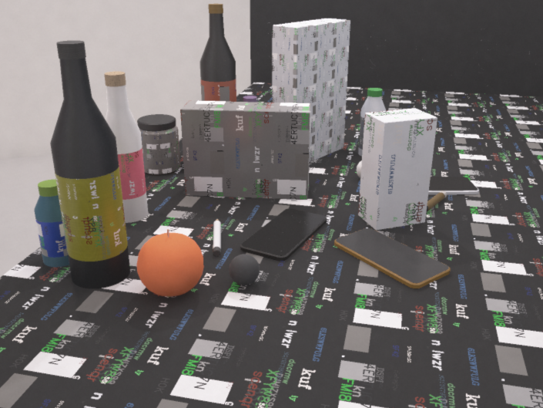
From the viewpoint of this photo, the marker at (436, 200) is 971 mm away.
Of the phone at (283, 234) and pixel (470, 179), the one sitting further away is pixel (470, 179).
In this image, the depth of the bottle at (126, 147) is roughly 866 mm.
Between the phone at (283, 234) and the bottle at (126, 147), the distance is 272 mm.
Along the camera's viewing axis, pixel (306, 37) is 1067 mm out.
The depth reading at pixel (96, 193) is 684 mm.
